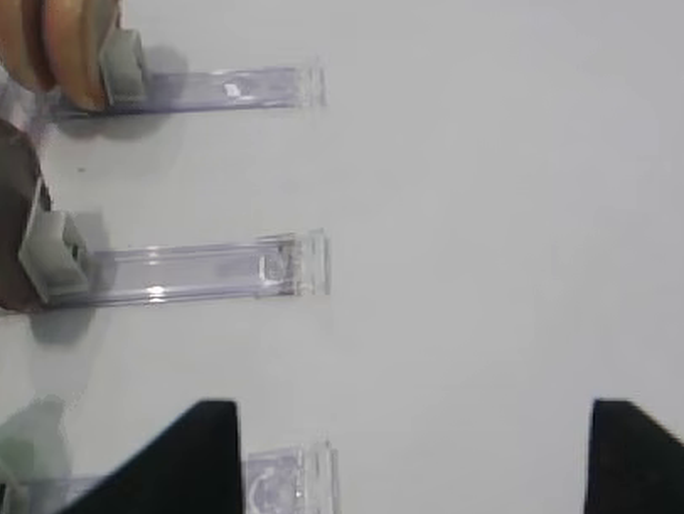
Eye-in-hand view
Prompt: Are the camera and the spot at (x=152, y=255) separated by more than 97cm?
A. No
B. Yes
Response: A

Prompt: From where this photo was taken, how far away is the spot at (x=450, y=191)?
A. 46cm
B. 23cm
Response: A

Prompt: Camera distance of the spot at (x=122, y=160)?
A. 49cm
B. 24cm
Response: A

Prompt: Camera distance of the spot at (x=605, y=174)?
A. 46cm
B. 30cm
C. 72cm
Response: A

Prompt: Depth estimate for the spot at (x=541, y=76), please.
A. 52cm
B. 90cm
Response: A

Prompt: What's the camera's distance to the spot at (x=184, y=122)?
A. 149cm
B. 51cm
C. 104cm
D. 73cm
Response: B

